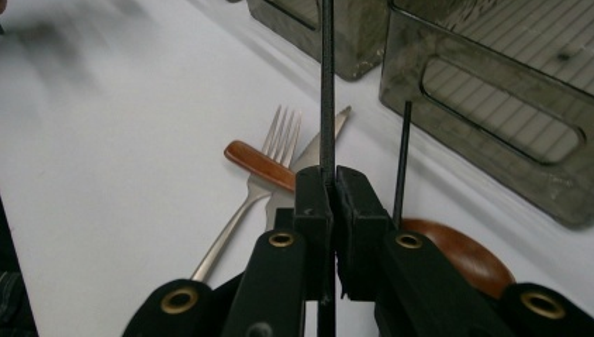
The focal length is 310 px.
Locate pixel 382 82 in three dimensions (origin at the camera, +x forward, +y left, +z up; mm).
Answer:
(217, -60, 61)

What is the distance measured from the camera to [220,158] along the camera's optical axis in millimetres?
223

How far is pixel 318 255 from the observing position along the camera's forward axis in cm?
7.5

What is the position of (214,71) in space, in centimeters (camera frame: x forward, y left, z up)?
(27.6, 7.4, 8.8)

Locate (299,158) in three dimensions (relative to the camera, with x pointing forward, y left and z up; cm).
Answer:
(21.1, -0.2, 0.7)

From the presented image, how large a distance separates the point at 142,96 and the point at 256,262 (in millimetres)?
260

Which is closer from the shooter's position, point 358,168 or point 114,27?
point 358,168

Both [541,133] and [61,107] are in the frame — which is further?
[61,107]

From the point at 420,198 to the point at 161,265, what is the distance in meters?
0.164

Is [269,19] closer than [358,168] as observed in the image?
No

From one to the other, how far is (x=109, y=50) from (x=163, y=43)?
0.062m

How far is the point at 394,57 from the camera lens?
191mm

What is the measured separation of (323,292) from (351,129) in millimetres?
160

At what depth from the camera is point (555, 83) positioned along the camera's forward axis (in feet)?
0.424

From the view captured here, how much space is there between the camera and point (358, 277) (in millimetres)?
75

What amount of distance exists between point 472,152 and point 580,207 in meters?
0.058

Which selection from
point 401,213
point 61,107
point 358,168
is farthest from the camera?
point 61,107

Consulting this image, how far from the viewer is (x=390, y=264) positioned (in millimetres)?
65

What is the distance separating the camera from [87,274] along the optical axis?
18.9 cm

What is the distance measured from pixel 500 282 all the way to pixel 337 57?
18.0 centimetres

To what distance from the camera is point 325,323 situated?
80 mm

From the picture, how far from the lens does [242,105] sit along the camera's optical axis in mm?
249

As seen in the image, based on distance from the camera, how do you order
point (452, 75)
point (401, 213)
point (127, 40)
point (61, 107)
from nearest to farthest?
point (401, 213) < point (452, 75) < point (61, 107) < point (127, 40)
